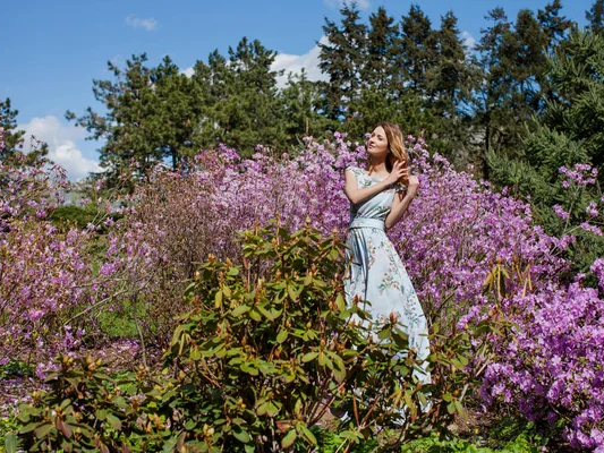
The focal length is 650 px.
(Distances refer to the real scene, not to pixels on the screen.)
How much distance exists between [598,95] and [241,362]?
607 centimetres

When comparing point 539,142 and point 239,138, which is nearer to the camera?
point 539,142

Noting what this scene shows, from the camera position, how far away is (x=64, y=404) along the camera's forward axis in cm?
208

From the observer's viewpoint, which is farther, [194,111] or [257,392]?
[194,111]

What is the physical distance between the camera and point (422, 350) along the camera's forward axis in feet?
14.4

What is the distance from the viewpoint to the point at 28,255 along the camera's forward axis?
13.6 feet

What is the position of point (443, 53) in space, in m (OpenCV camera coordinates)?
(7.03, -8.58, 32.17)

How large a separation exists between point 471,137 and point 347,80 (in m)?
6.98

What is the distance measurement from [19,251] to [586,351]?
3.50m

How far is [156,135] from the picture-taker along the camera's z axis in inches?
908

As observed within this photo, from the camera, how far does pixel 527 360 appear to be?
138 inches

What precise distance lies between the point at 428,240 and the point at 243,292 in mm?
3472

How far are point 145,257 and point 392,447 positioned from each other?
3608mm

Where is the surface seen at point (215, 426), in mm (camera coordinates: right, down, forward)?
(-312, 726, 2365)

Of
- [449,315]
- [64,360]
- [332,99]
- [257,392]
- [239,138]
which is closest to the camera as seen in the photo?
[64,360]

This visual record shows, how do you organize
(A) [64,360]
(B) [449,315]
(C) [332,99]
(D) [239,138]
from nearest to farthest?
(A) [64,360] < (B) [449,315] < (D) [239,138] < (C) [332,99]

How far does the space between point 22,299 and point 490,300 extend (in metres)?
3.59

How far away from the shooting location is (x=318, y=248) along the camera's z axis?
2.63 m

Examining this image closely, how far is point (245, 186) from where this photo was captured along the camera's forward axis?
18.7ft

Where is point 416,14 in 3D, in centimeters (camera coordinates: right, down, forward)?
(596, -1107, 3378)

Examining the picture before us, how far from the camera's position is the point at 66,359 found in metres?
2.08

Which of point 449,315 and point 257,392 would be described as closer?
point 257,392

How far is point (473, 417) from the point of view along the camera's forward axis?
15.2 ft
